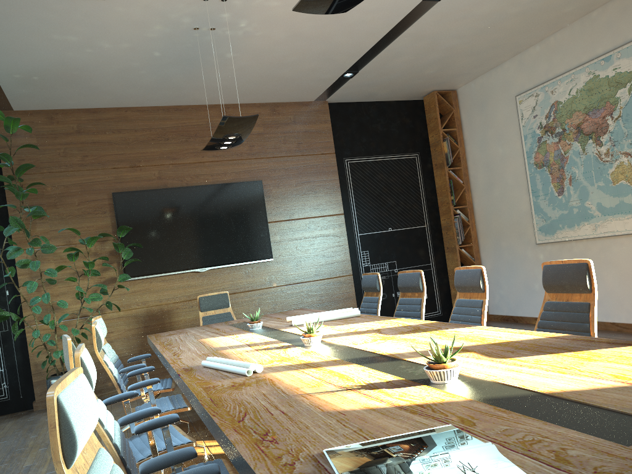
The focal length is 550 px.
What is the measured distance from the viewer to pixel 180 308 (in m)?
7.40

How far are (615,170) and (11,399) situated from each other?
7691 millimetres

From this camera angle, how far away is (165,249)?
730 centimetres

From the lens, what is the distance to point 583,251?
683 centimetres

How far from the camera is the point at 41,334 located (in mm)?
6792

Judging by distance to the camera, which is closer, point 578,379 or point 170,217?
point 578,379

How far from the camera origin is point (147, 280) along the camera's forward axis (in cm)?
726

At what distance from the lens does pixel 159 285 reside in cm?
732

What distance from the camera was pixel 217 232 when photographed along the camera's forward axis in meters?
7.56

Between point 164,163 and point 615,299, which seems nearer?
point 615,299

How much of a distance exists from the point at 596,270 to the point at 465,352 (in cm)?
488

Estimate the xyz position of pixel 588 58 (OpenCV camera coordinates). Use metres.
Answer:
(3.19, -2.38, 6.40)

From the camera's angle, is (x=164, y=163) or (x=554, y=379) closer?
(x=554, y=379)

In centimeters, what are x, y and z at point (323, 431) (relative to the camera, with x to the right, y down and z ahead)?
(2, 54, 174)

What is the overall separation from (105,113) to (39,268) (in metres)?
2.37

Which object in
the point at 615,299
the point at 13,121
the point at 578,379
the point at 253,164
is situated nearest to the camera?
the point at 578,379

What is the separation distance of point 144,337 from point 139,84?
3194 mm

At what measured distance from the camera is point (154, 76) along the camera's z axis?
6.35 metres

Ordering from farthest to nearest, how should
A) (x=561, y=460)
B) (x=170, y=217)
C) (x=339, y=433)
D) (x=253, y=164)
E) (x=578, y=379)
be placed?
(x=253, y=164) → (x=170, y=217) → (x=578, y=379) → (x=339, y=433) → (x=561, y=460)

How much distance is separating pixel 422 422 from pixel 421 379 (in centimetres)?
57

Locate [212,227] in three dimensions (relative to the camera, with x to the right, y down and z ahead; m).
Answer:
(-1.43, -0.48, 7.53)

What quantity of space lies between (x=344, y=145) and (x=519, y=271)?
3.22 metres

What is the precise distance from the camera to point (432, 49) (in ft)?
22.1
